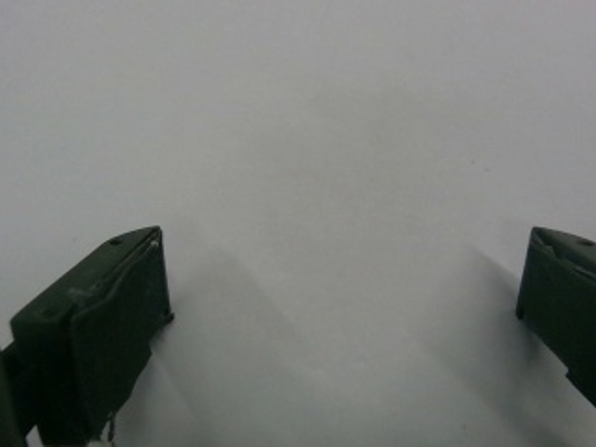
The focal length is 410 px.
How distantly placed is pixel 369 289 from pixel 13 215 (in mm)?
102

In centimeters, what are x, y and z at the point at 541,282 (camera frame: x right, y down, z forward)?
(4.8, 1.2, 7.8)

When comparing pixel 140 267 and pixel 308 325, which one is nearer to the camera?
pixel 140 267

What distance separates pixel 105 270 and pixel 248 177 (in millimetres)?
59

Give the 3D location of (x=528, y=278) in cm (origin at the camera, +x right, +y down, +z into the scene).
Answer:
(4.7, 1.1, 8.2)

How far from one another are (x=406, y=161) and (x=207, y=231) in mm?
63

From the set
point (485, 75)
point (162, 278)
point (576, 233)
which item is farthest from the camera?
point (485, 75)

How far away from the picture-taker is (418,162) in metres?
0.123

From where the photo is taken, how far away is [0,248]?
112 millimetres

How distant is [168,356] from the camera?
97 millimetres

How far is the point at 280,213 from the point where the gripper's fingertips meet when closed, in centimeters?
1.9

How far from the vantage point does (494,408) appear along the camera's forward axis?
90 millimetres

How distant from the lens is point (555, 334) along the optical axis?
7.5 centimetres

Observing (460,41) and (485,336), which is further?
(460,41)

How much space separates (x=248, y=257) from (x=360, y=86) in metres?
0.072

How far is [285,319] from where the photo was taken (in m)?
0.101

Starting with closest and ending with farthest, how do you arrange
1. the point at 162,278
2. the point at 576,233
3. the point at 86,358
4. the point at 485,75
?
the point at 86,358 < the point at 162,278 < the point at 576,233 < the point at 485,75

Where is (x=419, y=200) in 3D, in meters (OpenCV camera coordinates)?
(0.035, -0.007, 0.116)

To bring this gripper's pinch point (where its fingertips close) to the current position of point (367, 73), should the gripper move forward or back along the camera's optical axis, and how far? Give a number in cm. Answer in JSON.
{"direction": "forward", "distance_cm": 2.9}

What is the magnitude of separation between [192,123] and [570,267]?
0.110 m

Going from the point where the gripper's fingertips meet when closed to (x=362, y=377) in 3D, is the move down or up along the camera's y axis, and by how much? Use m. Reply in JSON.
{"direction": "down", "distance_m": 0.029}

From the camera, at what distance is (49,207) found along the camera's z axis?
11.7cm

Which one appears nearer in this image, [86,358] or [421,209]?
[86,358]

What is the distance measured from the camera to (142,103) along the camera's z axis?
136mm

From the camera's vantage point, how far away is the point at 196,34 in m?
0.152

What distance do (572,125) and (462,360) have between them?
0.089 metres

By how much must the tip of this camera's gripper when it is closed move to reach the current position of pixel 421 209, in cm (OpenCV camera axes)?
(2.4, -1.0, 0.3)
